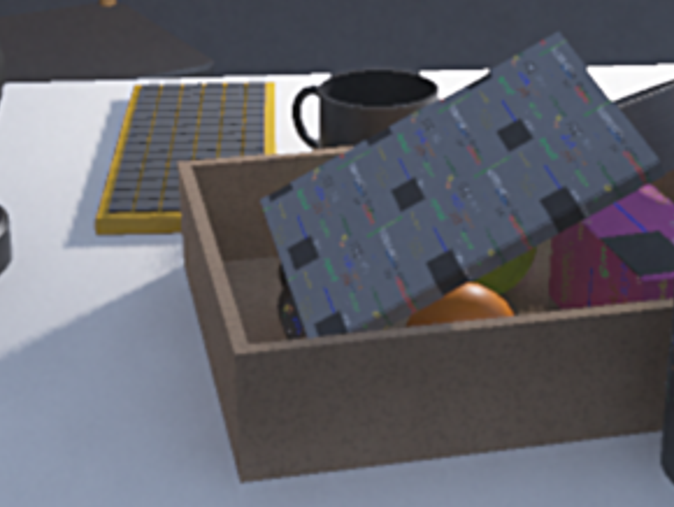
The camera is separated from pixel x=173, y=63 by 202.4 cm.
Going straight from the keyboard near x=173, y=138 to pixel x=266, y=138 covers 7.6 cm.
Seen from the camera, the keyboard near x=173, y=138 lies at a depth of 113.7 cm.
